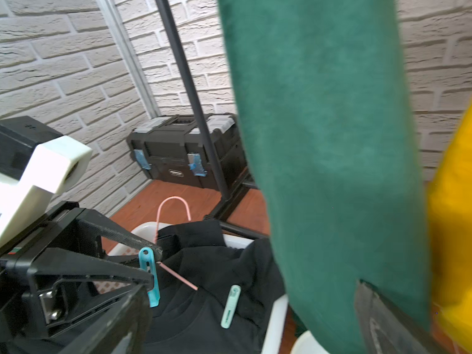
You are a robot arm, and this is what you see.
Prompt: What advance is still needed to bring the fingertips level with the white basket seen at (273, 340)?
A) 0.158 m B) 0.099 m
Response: B)

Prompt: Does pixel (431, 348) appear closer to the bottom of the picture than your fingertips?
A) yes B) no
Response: A)

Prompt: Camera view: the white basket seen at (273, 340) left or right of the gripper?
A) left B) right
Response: B)

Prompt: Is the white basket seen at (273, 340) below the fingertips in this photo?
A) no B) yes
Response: B)

